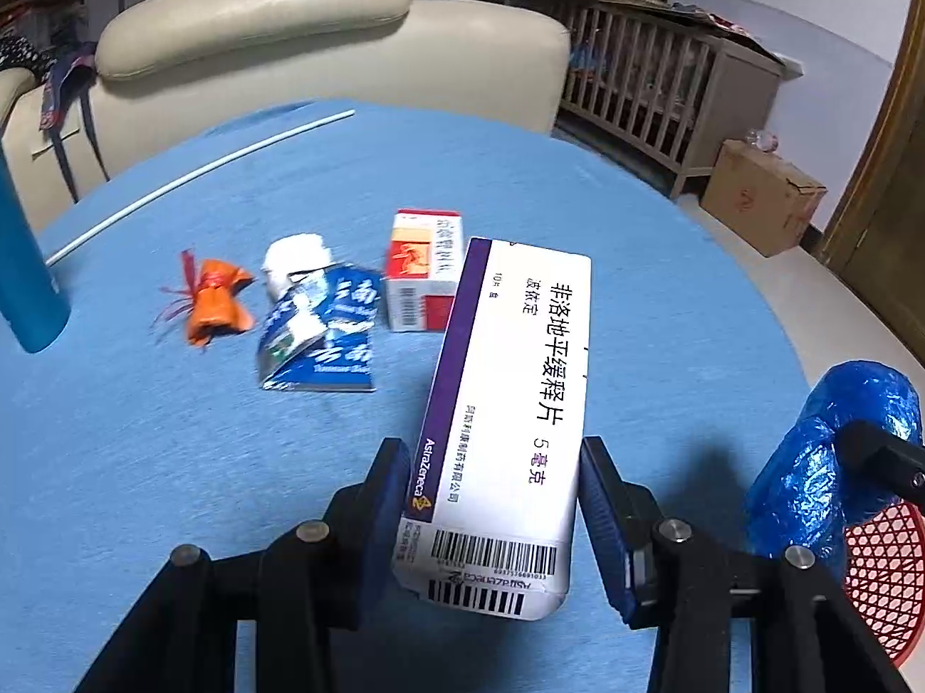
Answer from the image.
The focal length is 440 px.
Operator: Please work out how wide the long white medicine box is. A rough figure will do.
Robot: around 4cm
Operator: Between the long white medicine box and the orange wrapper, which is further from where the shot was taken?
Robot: the orange wrapper
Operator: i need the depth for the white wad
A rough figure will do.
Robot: around 26cm
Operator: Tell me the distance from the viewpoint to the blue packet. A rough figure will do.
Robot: around 27cm
